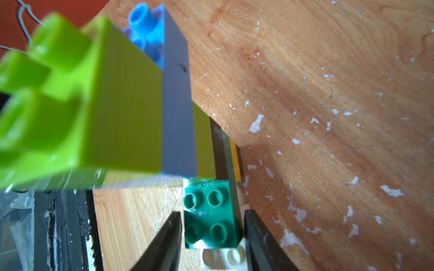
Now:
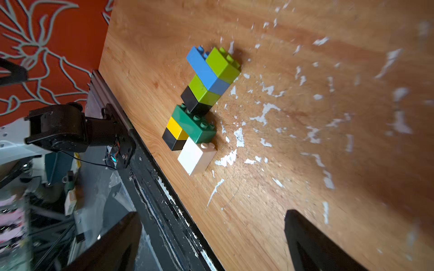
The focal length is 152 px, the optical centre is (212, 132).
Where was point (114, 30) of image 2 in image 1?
[112, 10]
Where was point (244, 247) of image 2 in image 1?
out of view
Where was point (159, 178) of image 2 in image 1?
[90, 238]
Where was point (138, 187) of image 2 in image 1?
[53, 234]
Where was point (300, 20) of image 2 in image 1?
[365, 143]
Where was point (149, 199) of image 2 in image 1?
[61, 264]
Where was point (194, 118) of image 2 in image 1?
moved
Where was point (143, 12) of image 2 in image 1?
hidden
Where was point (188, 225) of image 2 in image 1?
out of view
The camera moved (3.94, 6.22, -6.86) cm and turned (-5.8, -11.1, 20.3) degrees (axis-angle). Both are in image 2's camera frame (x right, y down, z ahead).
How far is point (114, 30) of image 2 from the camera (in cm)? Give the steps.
Match in image 1: (112, 10)
Lens distortion: small, but non-square pixels can throw off triangulation
Estimated depth ≈ 45.3 cm
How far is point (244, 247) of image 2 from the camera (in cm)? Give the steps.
Match in image 1: out of view, so can't triangulate
Estimated depth ≈ 18.9 cm
